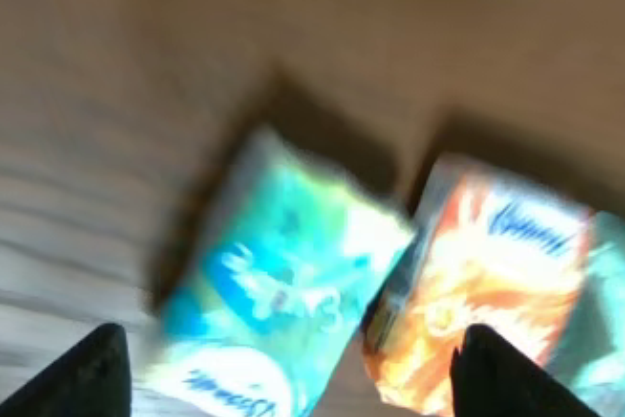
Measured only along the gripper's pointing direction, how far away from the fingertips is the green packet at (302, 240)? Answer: About 6.8 centimeters, forward only.
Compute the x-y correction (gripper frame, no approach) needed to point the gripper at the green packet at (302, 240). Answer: It's 0.5 centimeters right and 2.5 centimeters down in the gripper's frame.
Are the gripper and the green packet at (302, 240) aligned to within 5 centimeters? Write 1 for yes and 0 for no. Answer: 1
